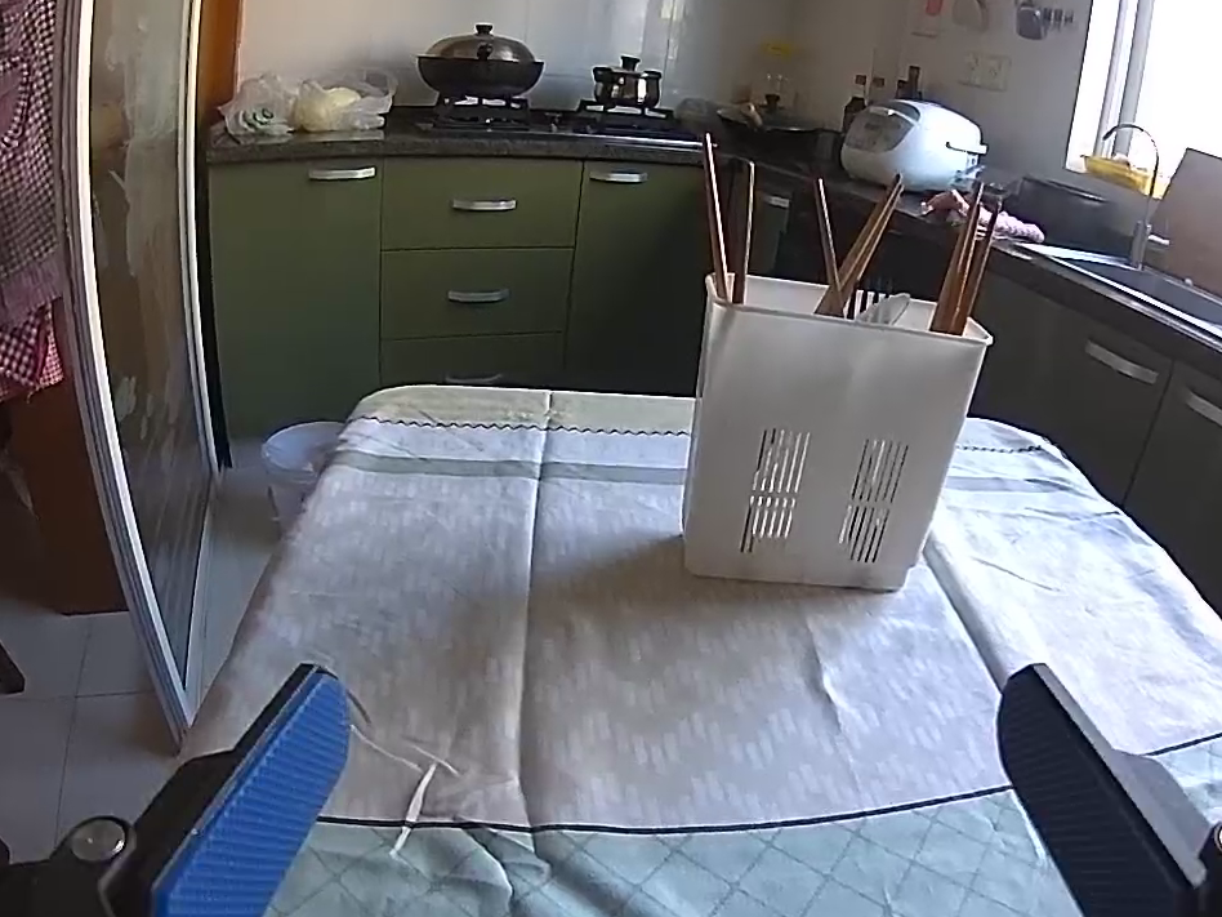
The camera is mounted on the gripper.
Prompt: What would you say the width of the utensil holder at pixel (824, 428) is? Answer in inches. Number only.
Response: 5.4

